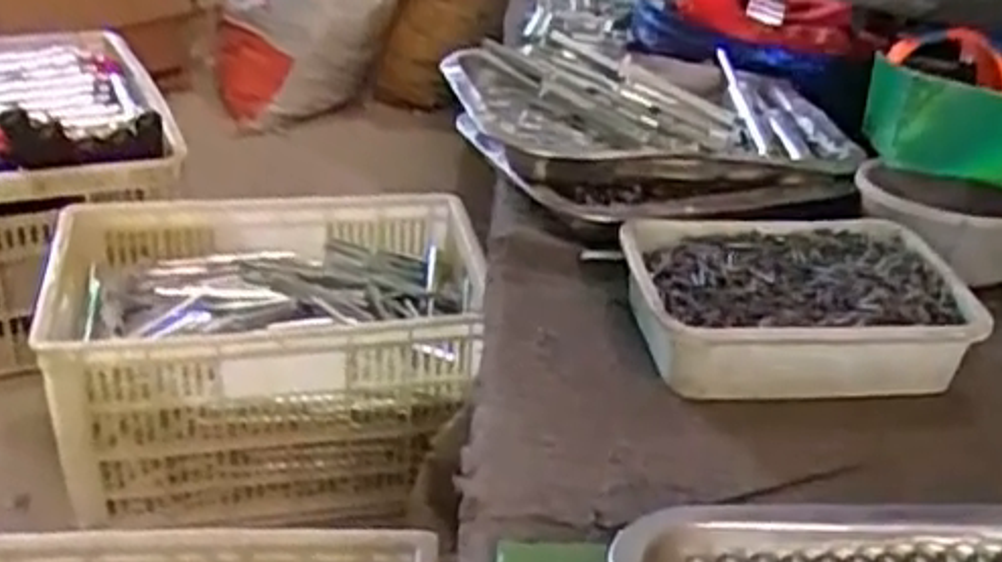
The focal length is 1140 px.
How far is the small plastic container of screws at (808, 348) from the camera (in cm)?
61.0
